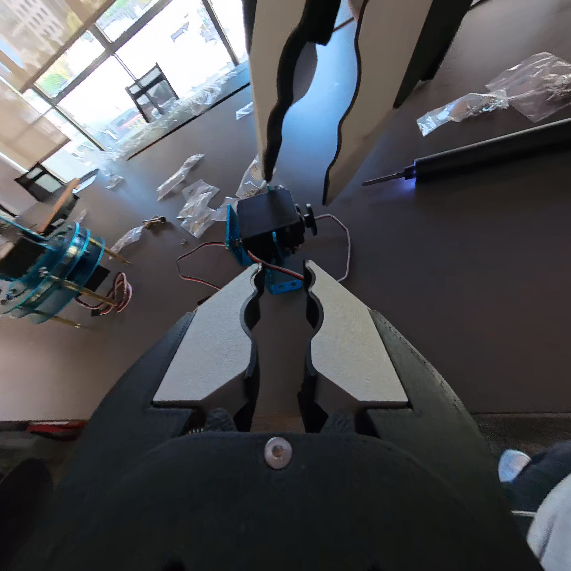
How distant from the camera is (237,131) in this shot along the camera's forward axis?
0.389 m

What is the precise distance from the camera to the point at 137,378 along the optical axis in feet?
0.229

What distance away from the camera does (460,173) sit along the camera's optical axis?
173mm

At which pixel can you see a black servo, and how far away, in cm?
(266, 219), 14.6 cm

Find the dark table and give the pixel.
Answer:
(448, 293)

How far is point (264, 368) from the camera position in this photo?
16.8 cm

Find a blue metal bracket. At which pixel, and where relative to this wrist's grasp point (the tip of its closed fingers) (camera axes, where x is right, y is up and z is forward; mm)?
(282,285), offset (-1, -15, 24)

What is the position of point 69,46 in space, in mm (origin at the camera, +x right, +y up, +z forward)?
(-2390, 2650, 2654)

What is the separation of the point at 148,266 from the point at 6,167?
5489 mm

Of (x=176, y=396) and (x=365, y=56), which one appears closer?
(x=176, y=396)

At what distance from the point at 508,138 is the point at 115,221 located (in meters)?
0.536

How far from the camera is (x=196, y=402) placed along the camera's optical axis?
0.064 m

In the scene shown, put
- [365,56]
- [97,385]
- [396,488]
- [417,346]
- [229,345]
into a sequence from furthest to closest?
[97,385]
[417,346]
[365,56]
[229,345]
[396,488]

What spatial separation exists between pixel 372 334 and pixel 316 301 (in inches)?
1.02

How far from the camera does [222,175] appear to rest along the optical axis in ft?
1.114

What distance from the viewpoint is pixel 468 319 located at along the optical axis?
0.423ft

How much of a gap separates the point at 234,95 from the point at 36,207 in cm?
330.3

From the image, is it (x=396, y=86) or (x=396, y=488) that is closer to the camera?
(x=396, y=488)

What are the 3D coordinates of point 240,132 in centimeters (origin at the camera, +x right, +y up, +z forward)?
(-7.2, 24.3, 38.2)

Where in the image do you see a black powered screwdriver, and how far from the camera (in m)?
(478, 160), 0.166 m

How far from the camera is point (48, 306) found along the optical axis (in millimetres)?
249
